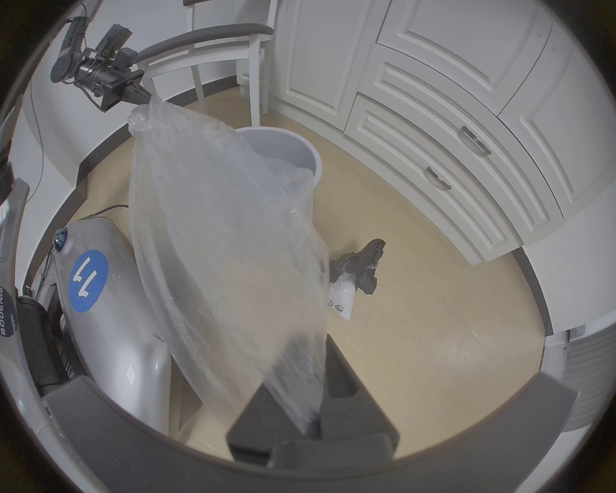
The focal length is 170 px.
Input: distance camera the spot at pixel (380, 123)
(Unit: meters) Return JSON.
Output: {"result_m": 0.470}
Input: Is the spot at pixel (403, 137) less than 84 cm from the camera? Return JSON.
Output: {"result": true}
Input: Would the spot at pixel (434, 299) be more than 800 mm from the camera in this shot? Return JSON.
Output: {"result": false}
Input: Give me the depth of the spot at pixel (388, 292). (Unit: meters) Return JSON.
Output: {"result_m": 0.448}
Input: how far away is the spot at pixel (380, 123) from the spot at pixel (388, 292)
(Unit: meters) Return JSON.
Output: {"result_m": 0.560}
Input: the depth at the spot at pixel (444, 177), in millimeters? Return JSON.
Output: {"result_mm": 435}
